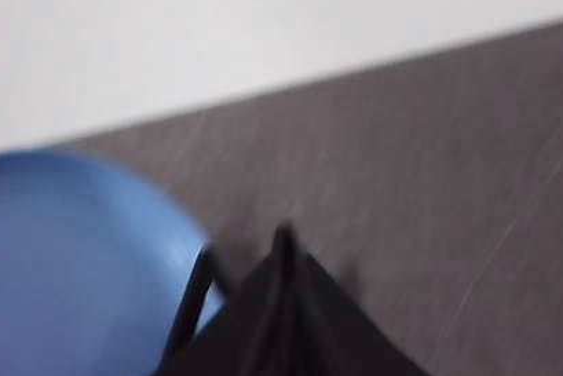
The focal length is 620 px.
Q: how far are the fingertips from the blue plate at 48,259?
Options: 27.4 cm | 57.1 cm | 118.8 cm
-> 27.4 cm
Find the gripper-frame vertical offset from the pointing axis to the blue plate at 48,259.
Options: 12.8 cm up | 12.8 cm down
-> 12.8 cm down
